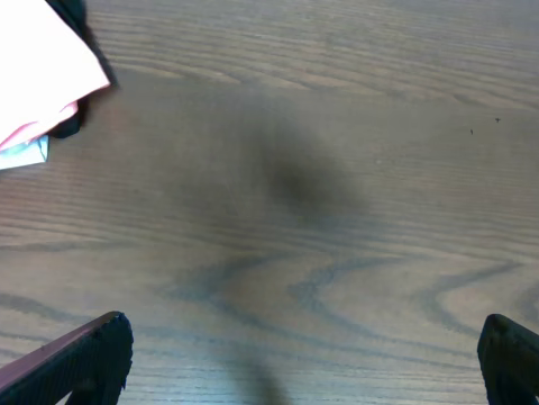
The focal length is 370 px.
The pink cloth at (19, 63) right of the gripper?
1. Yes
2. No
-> 2
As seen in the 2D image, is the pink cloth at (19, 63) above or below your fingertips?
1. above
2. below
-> 1
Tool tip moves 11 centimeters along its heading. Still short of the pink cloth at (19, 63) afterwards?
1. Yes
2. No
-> 1
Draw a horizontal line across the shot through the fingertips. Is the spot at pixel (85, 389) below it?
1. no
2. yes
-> 2
